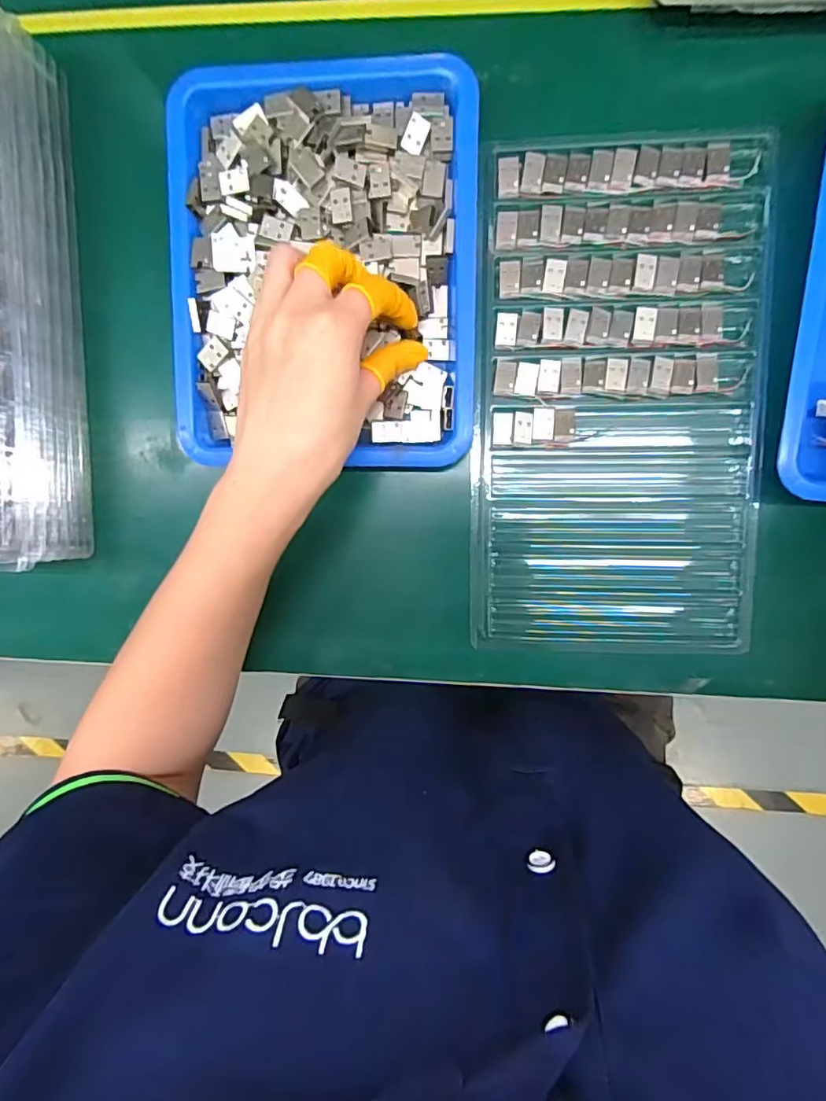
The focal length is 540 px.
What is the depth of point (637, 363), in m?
0.314
